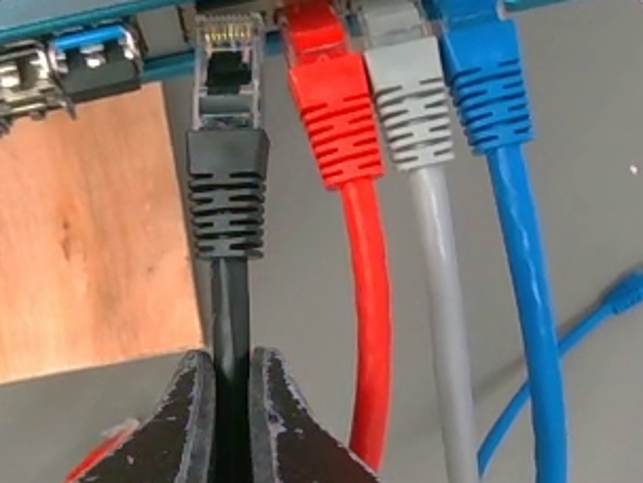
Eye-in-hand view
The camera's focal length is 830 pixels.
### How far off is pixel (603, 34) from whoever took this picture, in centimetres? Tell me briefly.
Approximately 46.8cm.

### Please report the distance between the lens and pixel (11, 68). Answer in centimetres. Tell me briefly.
About 13.0cm.

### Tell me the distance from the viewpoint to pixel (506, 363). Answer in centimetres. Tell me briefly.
The depth is 42.6cm.

